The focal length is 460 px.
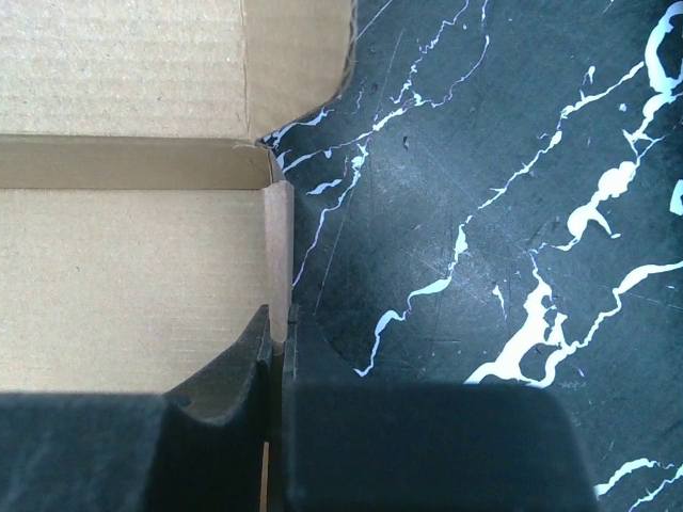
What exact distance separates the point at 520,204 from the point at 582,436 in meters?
0.08

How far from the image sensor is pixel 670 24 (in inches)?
5.95

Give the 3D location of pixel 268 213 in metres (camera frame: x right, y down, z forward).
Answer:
(-0.024, -0.014, 0.151)

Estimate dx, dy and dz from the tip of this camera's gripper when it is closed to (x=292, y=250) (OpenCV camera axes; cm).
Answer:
(0.2, -2.1, 1.0)

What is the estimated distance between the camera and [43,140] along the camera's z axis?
14.9cm

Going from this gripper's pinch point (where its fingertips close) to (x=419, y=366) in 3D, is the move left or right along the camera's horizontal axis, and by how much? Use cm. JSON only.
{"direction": "right", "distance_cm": 4.5}

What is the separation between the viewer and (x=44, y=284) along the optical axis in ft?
0.51

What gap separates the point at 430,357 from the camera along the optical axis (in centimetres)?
16.0

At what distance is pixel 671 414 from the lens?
0.513ft

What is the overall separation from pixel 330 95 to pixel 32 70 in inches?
4.14

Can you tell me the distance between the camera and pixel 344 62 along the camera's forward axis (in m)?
0.15

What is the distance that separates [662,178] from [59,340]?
0.21 meters

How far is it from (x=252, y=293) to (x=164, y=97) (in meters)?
0.07

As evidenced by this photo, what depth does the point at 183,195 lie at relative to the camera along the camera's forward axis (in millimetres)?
157

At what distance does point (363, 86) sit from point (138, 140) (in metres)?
0.08

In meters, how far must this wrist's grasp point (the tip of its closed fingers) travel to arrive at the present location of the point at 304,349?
0.05

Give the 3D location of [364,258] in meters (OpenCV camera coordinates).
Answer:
(0.007, 0.001, 0.160)

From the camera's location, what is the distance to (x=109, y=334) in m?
0.16

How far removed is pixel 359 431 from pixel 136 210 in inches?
5.78

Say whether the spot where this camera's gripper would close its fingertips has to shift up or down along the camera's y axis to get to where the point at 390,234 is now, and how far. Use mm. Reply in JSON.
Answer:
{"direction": "up", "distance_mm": 27}

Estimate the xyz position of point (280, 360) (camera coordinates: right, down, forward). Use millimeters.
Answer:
(-13, 22, 99)

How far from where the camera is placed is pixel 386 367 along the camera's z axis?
161 millimetres
